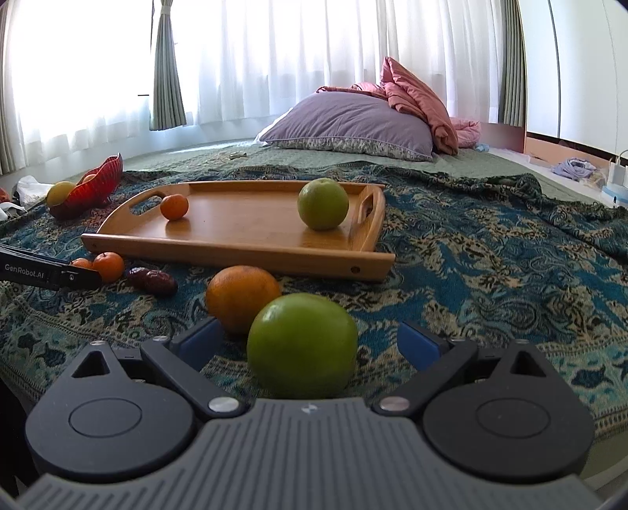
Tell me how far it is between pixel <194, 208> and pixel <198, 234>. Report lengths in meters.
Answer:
roughly 0.114 meters
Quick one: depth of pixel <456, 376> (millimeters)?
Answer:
roughly 67 millimeters
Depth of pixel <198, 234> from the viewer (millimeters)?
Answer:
roughly 334 millimeters
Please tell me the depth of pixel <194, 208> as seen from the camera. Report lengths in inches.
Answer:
roughly 16.8 inches
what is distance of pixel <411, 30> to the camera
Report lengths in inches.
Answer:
roughly 51.3 inches
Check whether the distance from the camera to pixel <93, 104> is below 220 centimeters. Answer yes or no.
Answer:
yes
